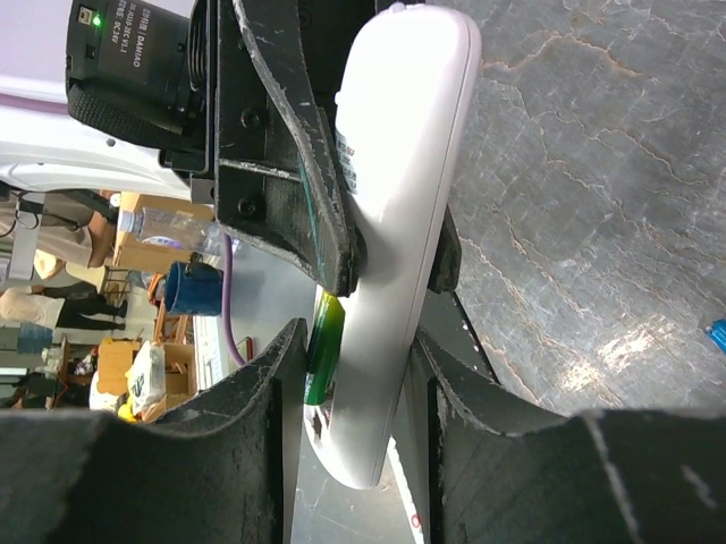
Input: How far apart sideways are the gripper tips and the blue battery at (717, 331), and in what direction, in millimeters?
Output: right: 169mm
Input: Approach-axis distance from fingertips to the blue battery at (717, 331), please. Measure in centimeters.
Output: approximately 2.6cm
